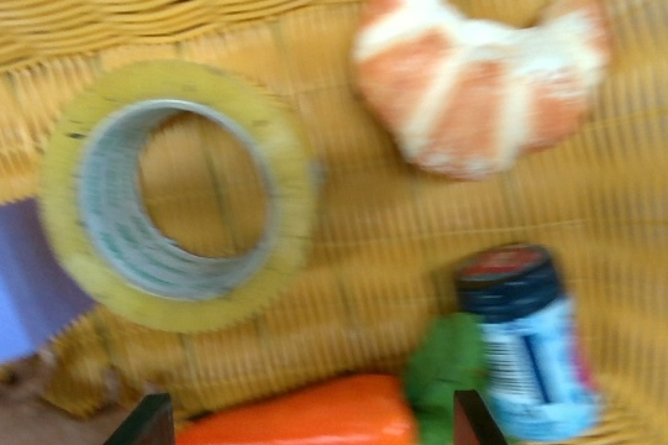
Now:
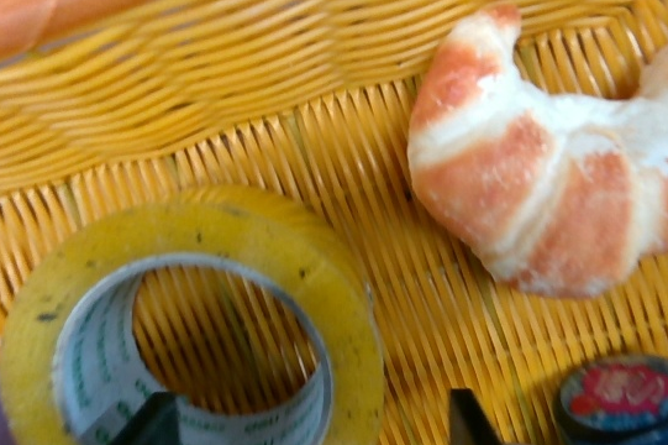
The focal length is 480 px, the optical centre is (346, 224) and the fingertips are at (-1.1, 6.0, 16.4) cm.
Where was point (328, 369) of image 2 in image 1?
[273, 200]
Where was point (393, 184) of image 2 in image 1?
[347, 86]
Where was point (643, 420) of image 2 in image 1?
[509, 277]
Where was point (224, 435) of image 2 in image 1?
[196, 265]
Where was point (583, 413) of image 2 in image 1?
[469, 277]
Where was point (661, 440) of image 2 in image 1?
[518, 289]
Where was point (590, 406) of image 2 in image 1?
[475, 272]
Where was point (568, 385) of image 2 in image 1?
[465, 263]
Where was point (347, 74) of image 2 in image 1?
out of view
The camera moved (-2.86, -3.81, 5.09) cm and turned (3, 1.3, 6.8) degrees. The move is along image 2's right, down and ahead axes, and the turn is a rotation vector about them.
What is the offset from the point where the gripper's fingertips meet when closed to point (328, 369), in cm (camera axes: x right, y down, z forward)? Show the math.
Match in image 1: (273, 200)
Lens distortion: small
With the camera's turn undone = (273, 200) rotated by (-3, -1.3, -6.8) degrees = (261, 235)
Shift in y = 235 - 369 = -134 px
Pixels from centre = 235 - 224 = 11 px
Depth = (focal length × move down - pixels from centre × move ahead) / shift = (480 × (-3.81) - 11 × 5.09) / (-134) = (-1828.8 - 55.99) / (-134) = -1884.79 / (-134) = 14.1 cm
Right of the camera = (x - centre x) × depth / focal length = (328 - 346) × 14.1 / 480 = -0.5 cm
Down from the camera = (y - centre y) × depth / focal length = (369 - 224) × 14.1 / 480 = 4.3 cm
Offset = (right, down, depth) - fingertips = (-0.5, 4.3, 14.1) - (-1.1, 6.0, 16.4) = (0.6, -1.7, -2.3) cm
Between the fingers? no
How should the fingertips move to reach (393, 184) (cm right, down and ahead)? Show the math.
Match in image 1: (347, 86)
Lens distortion: small
With the camera's turn undone = (347, 86) rotated by (-3, -1.3, -6.8) degrees = (322, 114)
Shift in x = 322 - 393 = -71 px
Pixels from centre = 322 - 346 = -24 px
Depth = (focal length × move right - pixels from centre × move ahead) / shift = (480 × (-2.86) - (-24) × 5.09) / (-71) = (-1372.8 - (-122.16)) / (-71) = -1250.64 / (-71) = 17.6 cm
Right of the camera = (x - centre x) × depth / focal length = (393 - 346) × 17.6 / 480 = 1.7 cm
Down from the camera = (y - centre y) × depth / focal length = (184 - 224) × 17.6 / 480 = -1.5 cm
Offset = (right, down, depth) - fingertips = (1.7, -1.5, 17.6) - (-1.1, 6.0, 16.4) = (2.8, -7.5, 1.2) cm
Between the fingers? no
